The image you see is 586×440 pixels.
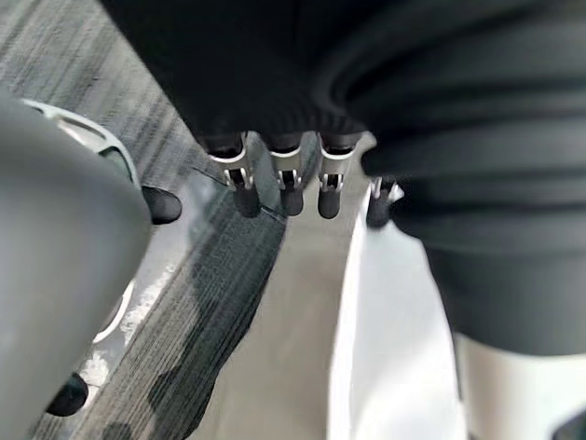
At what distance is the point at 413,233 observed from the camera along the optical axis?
0.218 ft

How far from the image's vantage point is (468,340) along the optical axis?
0.072 metres

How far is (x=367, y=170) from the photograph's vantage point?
0.234ft

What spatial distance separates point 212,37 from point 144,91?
0.602 m

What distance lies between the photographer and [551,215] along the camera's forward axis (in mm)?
51

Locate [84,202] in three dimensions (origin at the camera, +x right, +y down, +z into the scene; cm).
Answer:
(-10.4, -0.8, 14.5)

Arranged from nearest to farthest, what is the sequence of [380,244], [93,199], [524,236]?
[524,236] → [93,199] → [380,244]

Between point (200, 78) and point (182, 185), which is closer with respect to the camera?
point (200, 78)

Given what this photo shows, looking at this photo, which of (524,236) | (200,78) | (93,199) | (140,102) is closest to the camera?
(524,236)

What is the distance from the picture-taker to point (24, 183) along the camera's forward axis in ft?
0.396

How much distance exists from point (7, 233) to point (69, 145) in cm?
5.6

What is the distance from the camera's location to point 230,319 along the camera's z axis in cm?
57.4

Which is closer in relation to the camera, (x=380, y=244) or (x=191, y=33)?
(x=191, y=33)

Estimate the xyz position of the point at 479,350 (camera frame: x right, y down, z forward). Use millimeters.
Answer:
(47, 33, 69)

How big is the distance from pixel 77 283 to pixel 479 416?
0.176m

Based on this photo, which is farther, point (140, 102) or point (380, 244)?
point (140, 102)

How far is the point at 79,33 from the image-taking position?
1.775 ft

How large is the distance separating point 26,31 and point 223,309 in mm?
627

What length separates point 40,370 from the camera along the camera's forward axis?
0.137m

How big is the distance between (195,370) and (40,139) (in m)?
0.542

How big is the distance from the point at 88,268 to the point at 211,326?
46.3 cm

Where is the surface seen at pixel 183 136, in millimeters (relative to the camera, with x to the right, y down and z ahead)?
(-216, -164, 568)

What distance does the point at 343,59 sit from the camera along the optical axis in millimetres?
58
